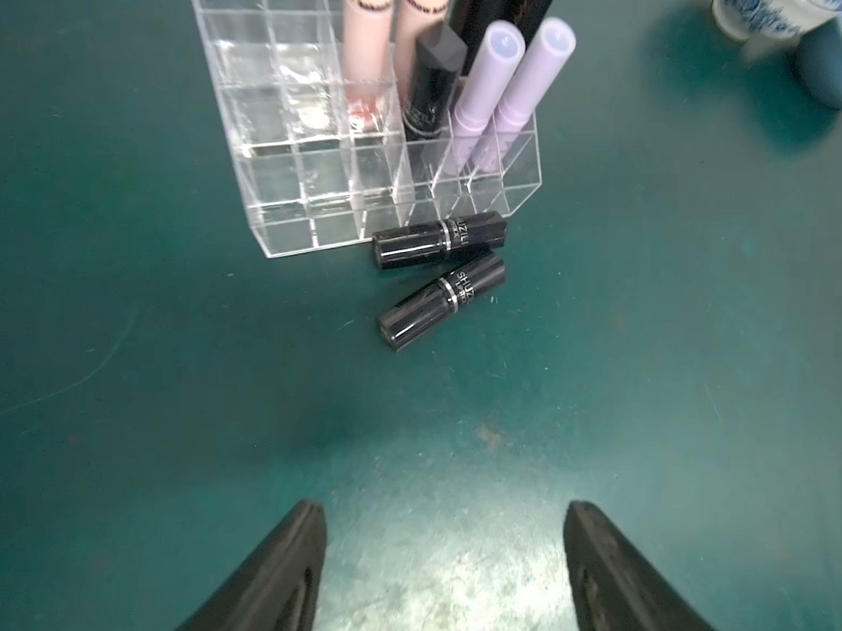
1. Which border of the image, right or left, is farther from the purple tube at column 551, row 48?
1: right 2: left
2
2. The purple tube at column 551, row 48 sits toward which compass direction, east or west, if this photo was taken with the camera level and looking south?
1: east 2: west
2
